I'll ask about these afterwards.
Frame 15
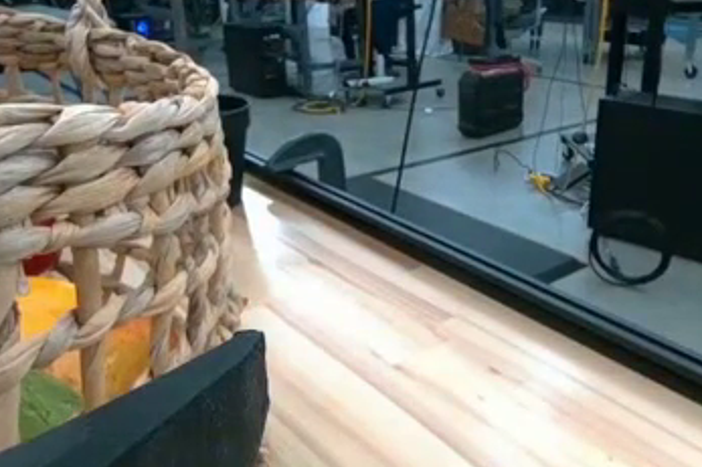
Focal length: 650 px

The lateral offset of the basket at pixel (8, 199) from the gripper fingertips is 10.4 cm left.
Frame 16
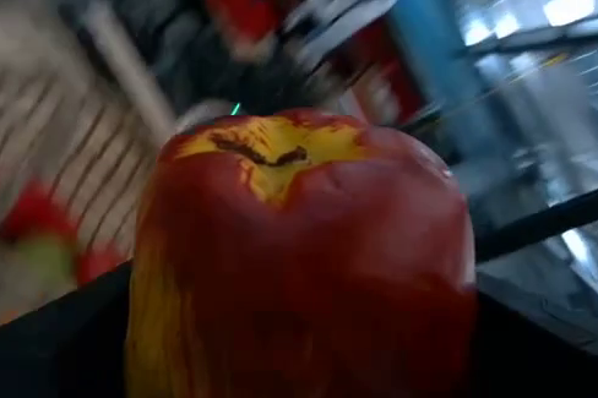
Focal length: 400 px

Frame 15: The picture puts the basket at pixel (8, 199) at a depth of 13.7 cm.
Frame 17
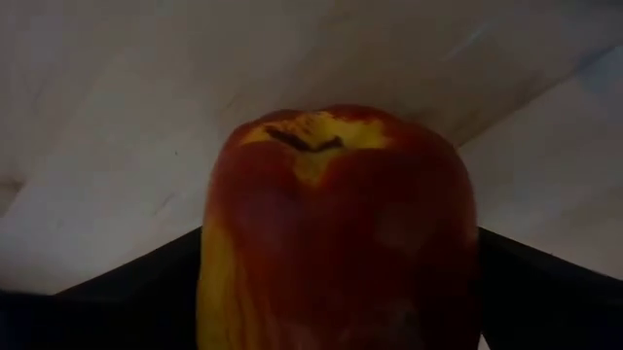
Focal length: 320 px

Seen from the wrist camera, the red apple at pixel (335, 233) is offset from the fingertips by 0.6 cm left.
